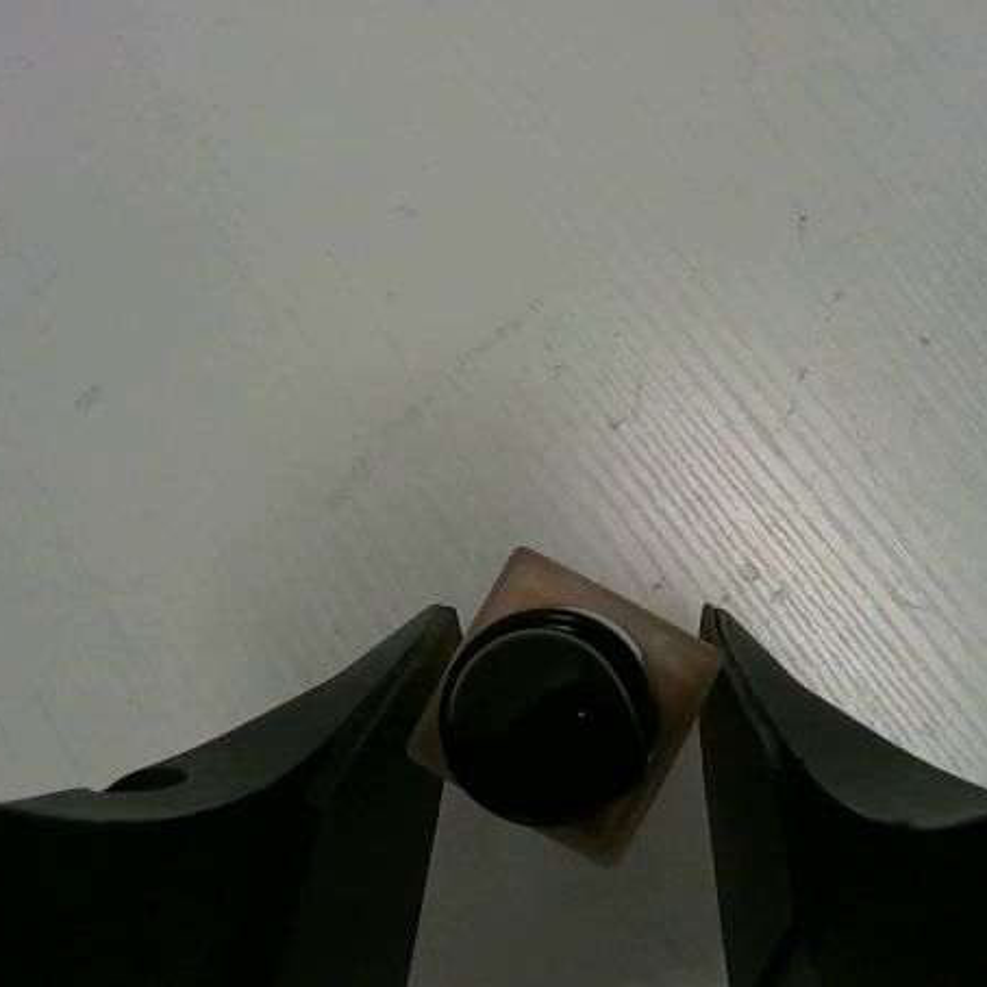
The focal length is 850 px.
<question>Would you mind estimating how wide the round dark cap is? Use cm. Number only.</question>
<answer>2.5</answer>
